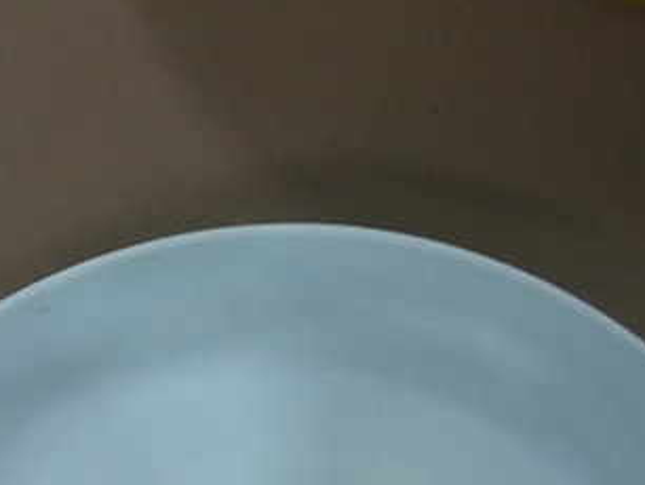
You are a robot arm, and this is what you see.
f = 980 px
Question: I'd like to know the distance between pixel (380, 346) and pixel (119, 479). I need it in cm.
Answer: 5.1

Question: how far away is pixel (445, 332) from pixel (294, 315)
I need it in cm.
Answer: 2.7

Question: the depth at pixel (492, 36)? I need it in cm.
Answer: 19.1

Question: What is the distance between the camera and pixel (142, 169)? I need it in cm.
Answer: 18.4

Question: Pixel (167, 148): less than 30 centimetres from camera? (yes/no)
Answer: Yes.

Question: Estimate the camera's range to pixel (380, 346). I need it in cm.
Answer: 17.3

